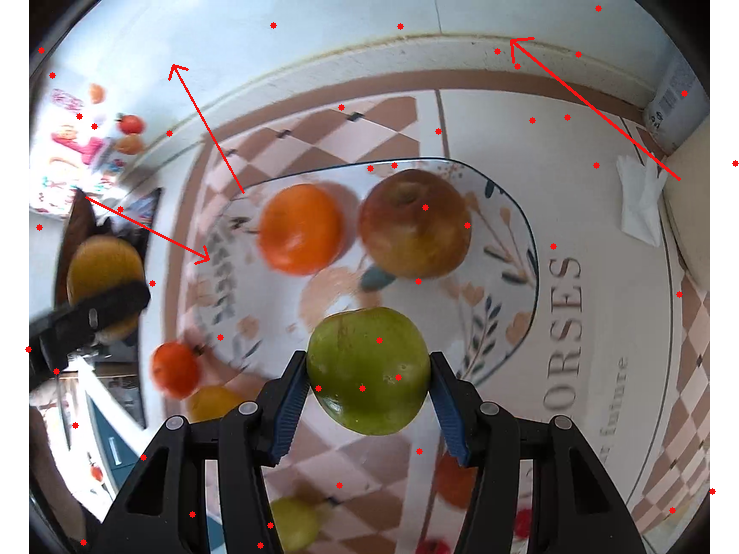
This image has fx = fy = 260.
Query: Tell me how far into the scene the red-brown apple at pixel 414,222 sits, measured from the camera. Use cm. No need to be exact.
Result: 12 cm
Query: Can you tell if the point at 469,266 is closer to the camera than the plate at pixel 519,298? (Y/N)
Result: N
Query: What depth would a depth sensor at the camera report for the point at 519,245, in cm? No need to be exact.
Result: 14 cm
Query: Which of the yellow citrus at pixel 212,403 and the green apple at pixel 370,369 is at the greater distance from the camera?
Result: the yellow citrus
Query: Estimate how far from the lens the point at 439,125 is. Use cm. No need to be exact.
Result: 19 cm
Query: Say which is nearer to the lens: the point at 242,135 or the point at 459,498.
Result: the point at 459,498
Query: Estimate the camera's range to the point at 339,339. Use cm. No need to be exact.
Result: 10 cm
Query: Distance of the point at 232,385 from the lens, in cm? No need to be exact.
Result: 22 cm
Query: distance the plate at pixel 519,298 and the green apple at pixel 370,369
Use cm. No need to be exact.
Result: 10 cm
